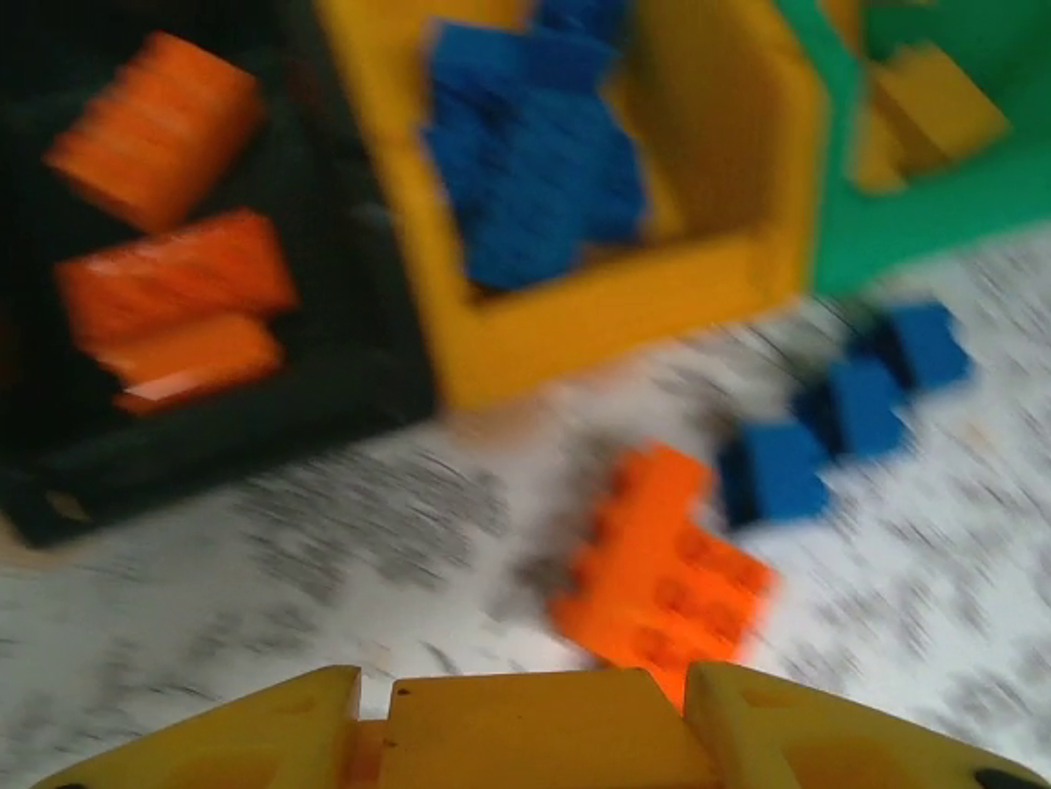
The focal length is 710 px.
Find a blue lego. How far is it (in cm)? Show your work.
Location: (769, 470)
Endpoints: (720, 478), (820, 468)
Size in the image = √((820 - 720)² + (478 - 468)²) = 100 px
Actual size ≈ 3.2 cm
Depth = focal length · actual size / size in the image = 710 · 3.2 / 100 = 22.7 cm
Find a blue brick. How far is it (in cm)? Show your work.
Location: (915, 342)
Endpoints: (892, 309), (926, 390)
Size in the image = √((926 - 892)² + (390 - 309)²) = 88 px
Actual size ≈ 2.9 cm
Depth = focal length · actual size / size in the image = 710 · 2.9 / 88 = 23.4 cm
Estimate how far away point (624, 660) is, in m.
0.194
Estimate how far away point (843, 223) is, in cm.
21.8
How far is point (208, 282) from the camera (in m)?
0.232
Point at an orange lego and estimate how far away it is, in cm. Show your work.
Location: (156, 137)
Endpoints: (97, 204), (222, 61)
Size in the image = √((222 - 97)² + (204 - 61)²) = 190 px
Actual size ≈ 6.6 cm
Depth = focal length · actual size / size in the image = 710 · 6.6 / 190 = 24.7 cm
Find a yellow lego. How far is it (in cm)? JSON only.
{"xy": [570, 775], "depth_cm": 7.5}
